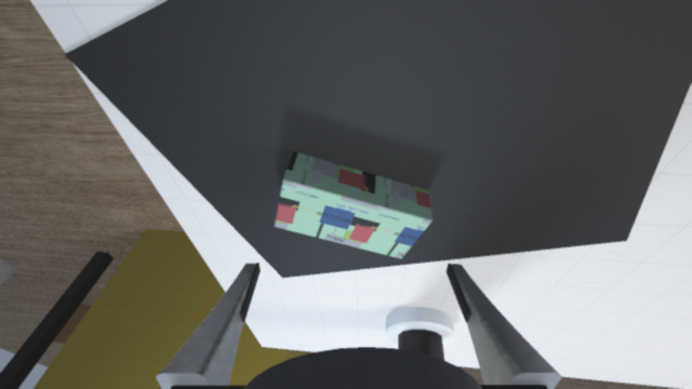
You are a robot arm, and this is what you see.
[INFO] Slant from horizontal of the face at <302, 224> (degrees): 0 deg
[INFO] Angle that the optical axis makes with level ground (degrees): 44 deg
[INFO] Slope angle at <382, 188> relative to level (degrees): 90 deg
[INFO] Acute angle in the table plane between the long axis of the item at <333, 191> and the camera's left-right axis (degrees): 16 deg
